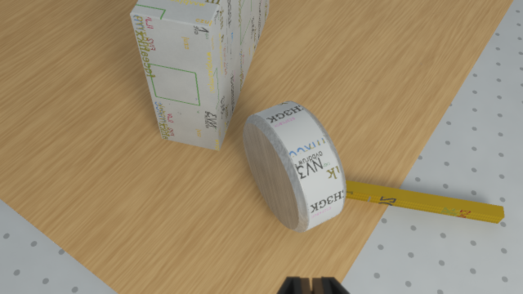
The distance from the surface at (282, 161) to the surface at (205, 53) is 0.081 metres.
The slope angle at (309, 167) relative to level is 34°.
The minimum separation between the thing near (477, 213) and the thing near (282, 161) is 0.017 metres.
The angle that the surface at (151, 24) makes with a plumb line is 0°.
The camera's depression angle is 55°.
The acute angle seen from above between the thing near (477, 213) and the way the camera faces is 82°.
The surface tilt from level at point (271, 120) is 20°.
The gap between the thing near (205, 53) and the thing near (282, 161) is 0.023 metres.
